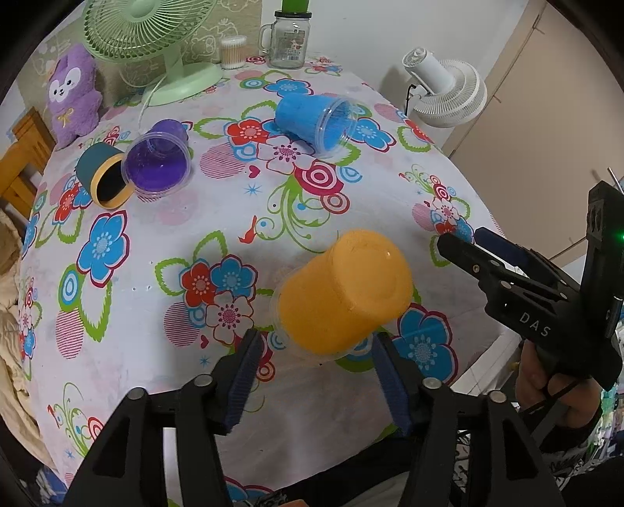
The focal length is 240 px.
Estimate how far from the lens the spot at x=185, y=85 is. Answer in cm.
It's about 28.7 cm away.
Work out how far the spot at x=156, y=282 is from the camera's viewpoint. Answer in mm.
The depth is 186 mm.
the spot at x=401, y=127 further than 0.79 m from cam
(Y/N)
N
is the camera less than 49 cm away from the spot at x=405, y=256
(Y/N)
Y
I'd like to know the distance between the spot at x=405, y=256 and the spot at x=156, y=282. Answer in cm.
approx 24.2 cm
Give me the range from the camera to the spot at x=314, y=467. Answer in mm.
149 mm from the camera.
